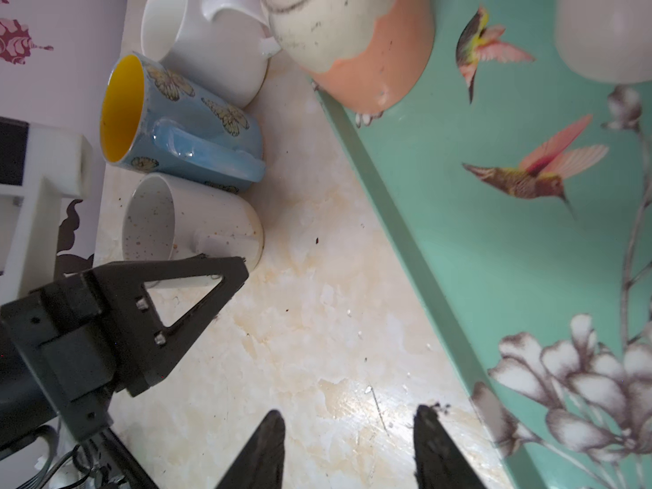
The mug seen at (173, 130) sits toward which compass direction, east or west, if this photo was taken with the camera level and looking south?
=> East.
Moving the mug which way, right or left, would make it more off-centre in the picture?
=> Left.
